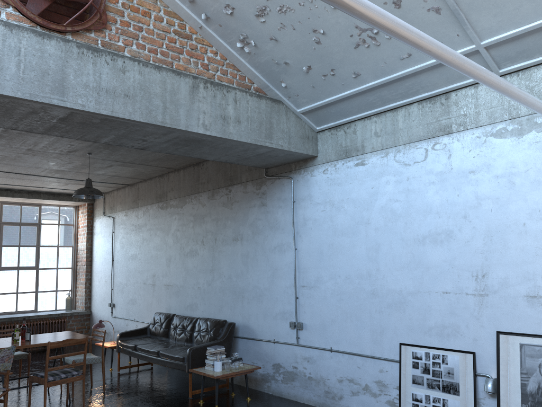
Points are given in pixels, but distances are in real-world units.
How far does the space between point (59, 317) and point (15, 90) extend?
30.6ft

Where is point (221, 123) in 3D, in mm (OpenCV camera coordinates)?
(-586, -944, 5562)

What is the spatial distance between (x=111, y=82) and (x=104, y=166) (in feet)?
15.5

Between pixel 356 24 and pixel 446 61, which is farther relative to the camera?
pixel 356 24

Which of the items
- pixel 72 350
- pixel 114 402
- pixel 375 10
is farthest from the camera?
pixel 72 350

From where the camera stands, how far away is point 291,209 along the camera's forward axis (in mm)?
6981

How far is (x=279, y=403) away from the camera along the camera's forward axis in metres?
6.54

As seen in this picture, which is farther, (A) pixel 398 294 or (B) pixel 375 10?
(A) pixel 398 294

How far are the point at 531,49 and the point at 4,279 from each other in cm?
1236

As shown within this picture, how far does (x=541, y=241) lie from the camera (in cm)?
441

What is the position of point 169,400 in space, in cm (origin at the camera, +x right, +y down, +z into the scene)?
(-147, 286, 680)

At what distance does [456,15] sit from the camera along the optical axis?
14.2ft

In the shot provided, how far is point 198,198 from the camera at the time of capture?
8895mm

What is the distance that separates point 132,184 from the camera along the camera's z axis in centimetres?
1111

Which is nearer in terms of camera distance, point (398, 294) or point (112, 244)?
point (398, 294)

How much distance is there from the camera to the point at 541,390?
4.25 meters

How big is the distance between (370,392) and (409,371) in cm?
68

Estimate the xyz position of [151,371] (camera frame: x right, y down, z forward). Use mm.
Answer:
(-2223, 3130, 8741)

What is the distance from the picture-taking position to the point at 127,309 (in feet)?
35.6

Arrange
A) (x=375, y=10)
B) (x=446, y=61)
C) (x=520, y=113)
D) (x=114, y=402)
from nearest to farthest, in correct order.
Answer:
(x=375, y=10), (x=446, y=61), (x=520, y=113), (x=114, y=402)

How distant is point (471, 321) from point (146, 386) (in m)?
5.27

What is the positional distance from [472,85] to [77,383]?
24.8 ft

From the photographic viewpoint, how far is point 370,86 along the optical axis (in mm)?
5506
